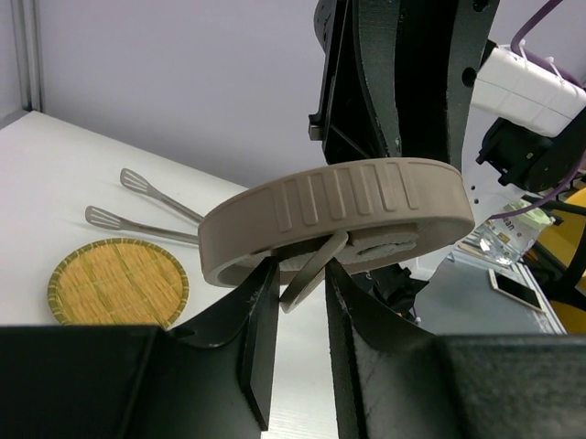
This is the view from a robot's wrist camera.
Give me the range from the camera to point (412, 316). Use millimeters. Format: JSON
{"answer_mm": 685}
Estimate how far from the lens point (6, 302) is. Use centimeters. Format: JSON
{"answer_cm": 44.4}
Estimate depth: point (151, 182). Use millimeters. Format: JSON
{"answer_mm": 704}
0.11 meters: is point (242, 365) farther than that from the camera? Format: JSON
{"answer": false}
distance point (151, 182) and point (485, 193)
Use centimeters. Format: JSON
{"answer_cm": 58.8}
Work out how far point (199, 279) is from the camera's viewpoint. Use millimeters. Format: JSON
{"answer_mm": 580}
